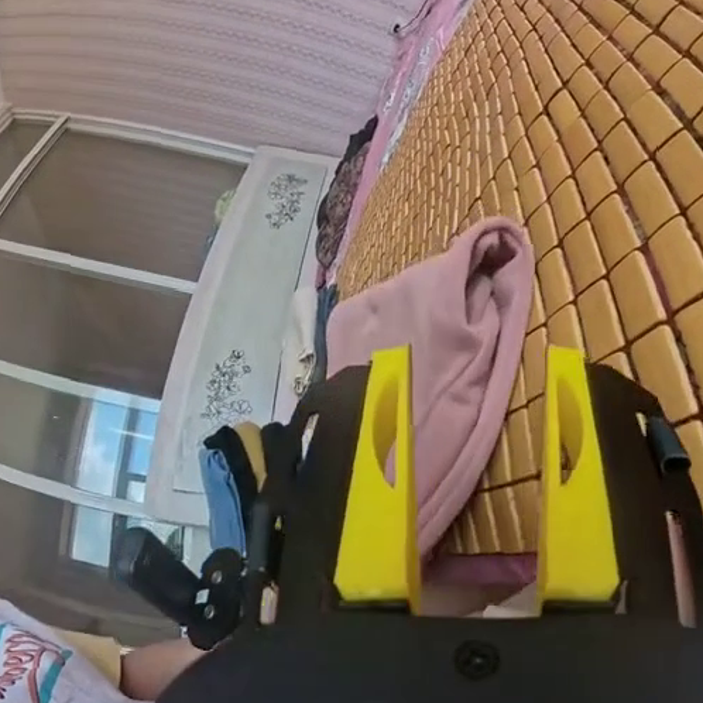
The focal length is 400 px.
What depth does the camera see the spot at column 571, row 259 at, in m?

From where the picture was taken, the spot at column 571, row 259 is about 0.18 m away.

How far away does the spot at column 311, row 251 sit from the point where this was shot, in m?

The scene depth at the spot at column 311, row 251 is 1.81 m.

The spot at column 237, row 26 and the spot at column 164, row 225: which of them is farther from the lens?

Between the spot at column 237, row 26 and the spot at column 164, row 225, the more distant from the lens is the spot at column 164, row 225.

